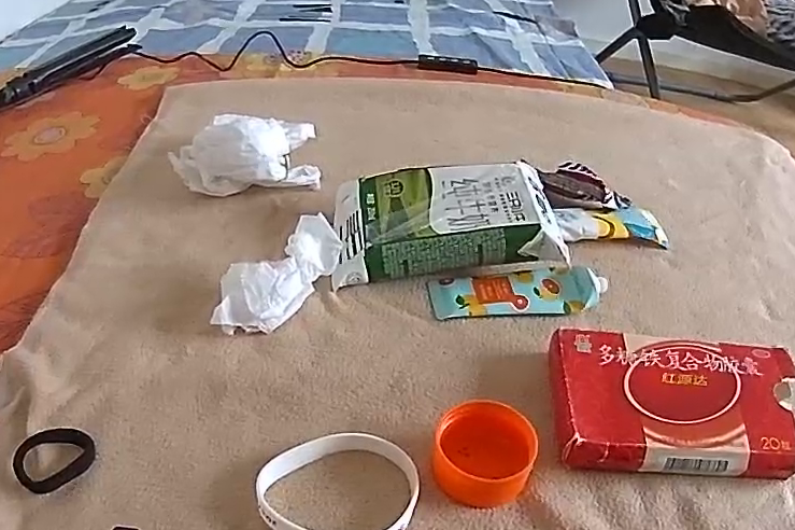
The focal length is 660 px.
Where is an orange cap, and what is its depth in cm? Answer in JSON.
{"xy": [483, 449], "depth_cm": 31.1}
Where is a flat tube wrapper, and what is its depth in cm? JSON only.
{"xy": [513, 293], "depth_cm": 39.0}
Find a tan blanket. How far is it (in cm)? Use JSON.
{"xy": [750, 275], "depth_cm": 45.7}
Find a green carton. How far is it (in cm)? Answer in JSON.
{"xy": [454, 223], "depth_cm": 39.5}
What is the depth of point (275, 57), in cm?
71.0
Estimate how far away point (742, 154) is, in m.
0.629
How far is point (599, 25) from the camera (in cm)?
181.0
